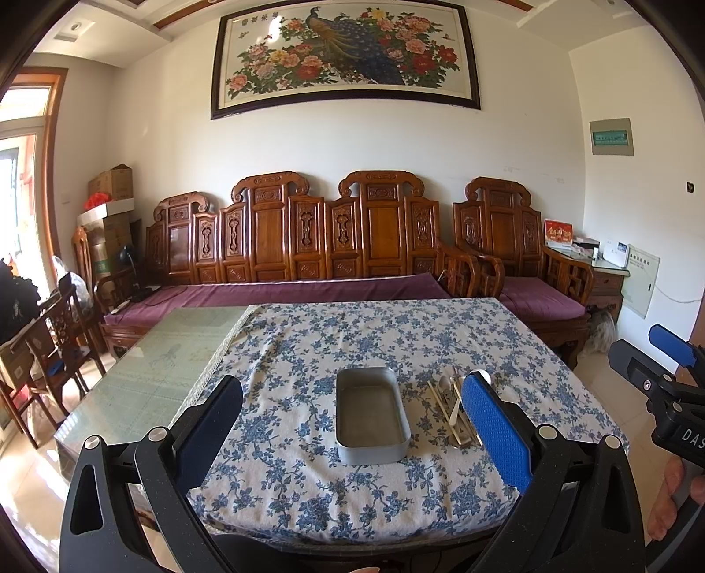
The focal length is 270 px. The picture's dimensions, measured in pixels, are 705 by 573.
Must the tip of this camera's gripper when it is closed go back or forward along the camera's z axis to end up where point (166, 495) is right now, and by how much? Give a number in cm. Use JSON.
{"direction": "back", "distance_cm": 8.9}

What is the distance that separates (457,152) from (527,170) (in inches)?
22.18

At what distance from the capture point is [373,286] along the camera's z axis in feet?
4.828

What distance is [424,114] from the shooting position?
1.393 metres

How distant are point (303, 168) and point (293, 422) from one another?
151.1 centimetres

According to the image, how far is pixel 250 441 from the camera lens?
0.434m

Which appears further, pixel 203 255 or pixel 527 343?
pixel 203 255

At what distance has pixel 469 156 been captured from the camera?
4.852 feet

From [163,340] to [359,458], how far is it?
771 millimetres

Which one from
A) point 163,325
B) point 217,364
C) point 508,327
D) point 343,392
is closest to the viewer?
point 343,392

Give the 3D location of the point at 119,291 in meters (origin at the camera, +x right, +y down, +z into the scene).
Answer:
(-1.562, -0.057, 1.317)

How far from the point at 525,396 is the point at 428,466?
0.299m

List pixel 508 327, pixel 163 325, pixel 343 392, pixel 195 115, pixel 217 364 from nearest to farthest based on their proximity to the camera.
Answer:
pixel 343 392
pixel 217 364
pixel 508 327
pixel 163 325
pixel 195 115

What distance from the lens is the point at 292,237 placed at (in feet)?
5.272

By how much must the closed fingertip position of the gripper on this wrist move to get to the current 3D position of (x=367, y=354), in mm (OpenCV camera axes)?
(40, 107, 571)

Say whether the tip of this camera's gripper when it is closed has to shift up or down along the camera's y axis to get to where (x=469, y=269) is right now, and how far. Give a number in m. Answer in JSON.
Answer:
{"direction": "up", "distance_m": 0.178}

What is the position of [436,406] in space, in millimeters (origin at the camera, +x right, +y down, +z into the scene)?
(176, 221, 515)

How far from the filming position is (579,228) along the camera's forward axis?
5.131 ft

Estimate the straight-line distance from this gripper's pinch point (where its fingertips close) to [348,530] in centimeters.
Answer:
33.0

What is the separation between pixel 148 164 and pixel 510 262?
9.066ft

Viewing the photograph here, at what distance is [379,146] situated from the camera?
58.55 inches

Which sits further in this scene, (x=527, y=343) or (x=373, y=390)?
(x=527, y=343)

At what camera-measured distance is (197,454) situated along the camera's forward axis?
7.0 cm

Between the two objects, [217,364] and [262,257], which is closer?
[217,364]

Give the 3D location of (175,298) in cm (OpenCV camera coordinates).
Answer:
(-108.0, -1.1, 140.6)

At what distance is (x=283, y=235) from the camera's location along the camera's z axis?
5.265 ft

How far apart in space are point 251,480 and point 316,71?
6.509 ft
